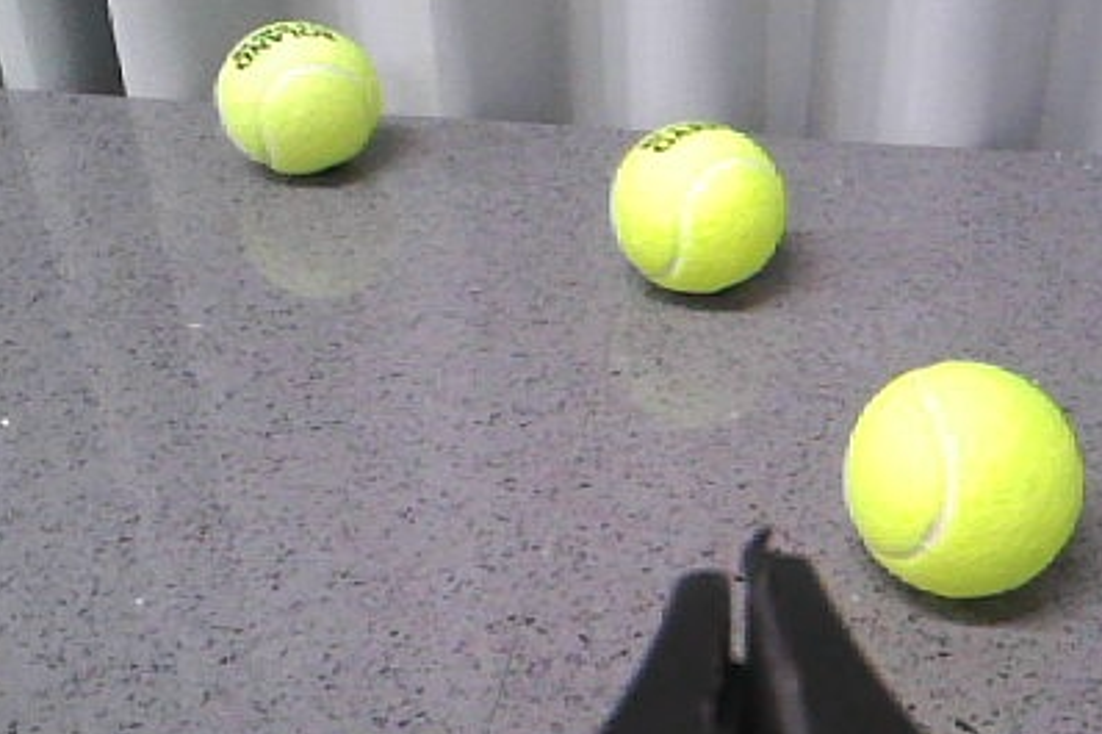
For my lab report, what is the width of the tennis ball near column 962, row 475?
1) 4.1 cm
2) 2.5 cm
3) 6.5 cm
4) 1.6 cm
3

